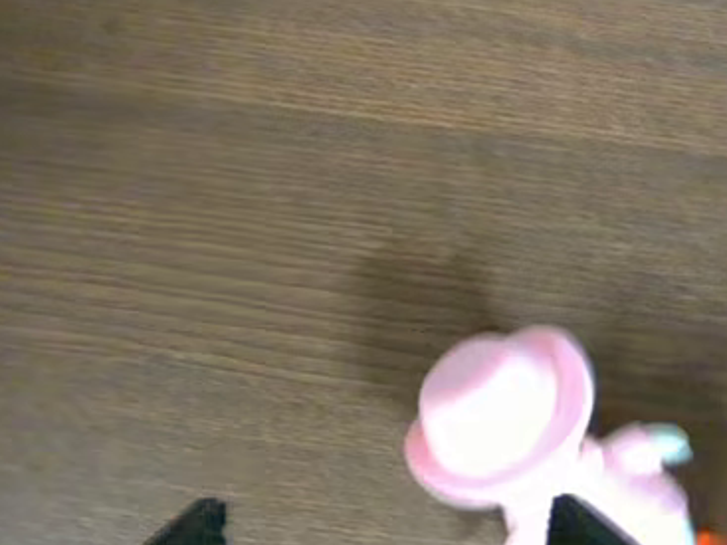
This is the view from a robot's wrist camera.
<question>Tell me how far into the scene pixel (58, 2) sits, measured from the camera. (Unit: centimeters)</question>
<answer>approximately 27.3 cm</answer>
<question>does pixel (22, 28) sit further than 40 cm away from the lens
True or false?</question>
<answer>false</answer>
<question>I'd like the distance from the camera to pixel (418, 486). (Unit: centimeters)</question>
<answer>approximately 23.9 cm</answer>
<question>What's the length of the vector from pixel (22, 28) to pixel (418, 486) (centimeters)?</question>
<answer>approximately 24.3 cm</answer>
